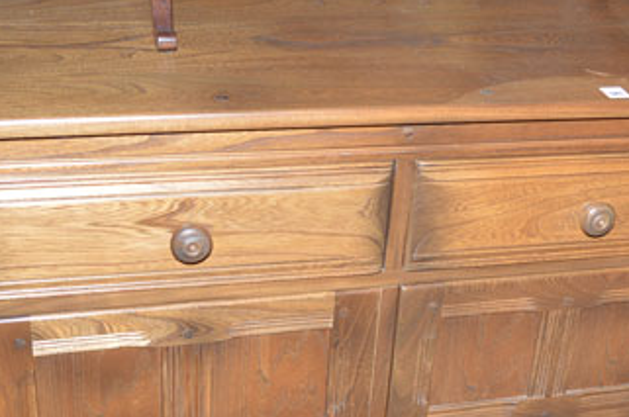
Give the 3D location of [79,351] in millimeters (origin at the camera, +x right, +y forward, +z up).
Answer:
(-289, 1413, -179)

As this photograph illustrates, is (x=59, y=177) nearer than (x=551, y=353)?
Yes

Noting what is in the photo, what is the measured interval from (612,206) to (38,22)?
0.79 meters

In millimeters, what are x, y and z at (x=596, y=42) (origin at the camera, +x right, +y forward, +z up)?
(412, 1608, 244)

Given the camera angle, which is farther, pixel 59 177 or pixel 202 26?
pixel 202 26

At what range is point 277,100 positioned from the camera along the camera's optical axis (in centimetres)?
135

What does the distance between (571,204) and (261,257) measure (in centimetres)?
42

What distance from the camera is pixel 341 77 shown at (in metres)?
1.43

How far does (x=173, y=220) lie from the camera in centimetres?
136

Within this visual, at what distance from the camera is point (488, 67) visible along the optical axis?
1.48 m

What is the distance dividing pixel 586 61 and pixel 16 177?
77cm

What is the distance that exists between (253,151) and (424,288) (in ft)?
1.00

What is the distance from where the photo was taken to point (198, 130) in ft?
4.27

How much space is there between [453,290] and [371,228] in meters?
0.16

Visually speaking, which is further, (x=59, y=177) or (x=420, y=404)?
(x=420, y=404)

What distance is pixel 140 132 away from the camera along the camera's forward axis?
1.29m

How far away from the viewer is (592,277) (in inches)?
60.6

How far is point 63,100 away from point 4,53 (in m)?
0.16

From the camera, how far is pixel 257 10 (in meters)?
1.61

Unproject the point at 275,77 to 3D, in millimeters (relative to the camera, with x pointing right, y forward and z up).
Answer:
(-46, 1412, 161)

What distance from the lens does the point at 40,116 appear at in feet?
4.16
